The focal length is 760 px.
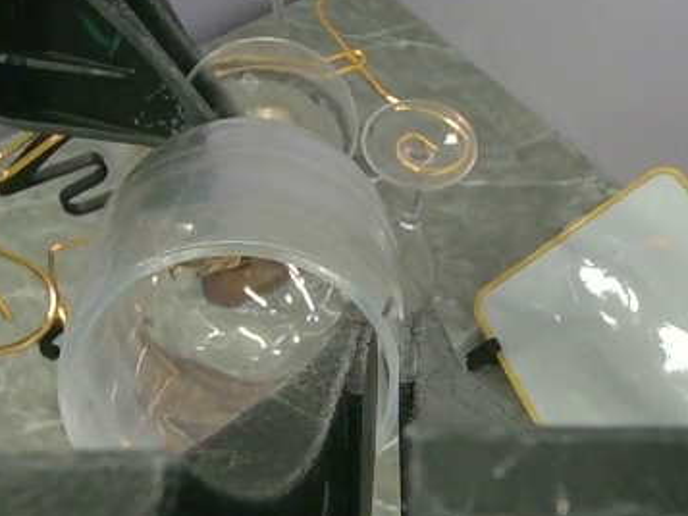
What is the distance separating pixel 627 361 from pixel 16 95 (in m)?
0.473

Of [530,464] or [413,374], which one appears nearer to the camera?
[530,464]

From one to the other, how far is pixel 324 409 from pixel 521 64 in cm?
76.5

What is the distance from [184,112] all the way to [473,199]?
1.717 ft

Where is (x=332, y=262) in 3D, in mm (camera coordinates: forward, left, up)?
(141, 2, -1)

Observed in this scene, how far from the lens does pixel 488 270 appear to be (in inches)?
28.12

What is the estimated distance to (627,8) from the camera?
632mm

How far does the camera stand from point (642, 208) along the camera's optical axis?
59.7 cm

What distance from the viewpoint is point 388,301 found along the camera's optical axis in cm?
14.2

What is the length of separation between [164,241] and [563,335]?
51.8cm

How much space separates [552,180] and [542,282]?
0.179m

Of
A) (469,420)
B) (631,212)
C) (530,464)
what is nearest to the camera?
(530,464)

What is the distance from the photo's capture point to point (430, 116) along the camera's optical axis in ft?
1.534

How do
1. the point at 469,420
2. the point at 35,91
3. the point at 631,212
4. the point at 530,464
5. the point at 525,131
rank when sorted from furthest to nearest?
the point at 525,131
the point at 631,212
the point at 35,91
the point at 469,420
the point at 530,464

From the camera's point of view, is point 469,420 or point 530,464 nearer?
point 530,464

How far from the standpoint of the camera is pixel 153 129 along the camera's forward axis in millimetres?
274

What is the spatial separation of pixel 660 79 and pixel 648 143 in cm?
7.4

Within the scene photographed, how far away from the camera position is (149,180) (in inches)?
6.48

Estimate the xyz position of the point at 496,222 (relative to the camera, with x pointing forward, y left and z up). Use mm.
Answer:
(744, -152, 36)

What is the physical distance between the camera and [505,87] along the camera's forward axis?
0.841 metres

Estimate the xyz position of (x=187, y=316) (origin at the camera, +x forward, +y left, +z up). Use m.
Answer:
(0.170, 0.034, -0.013)

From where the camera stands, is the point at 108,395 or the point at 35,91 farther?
the point at 35,91

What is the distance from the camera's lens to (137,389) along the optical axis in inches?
6.37
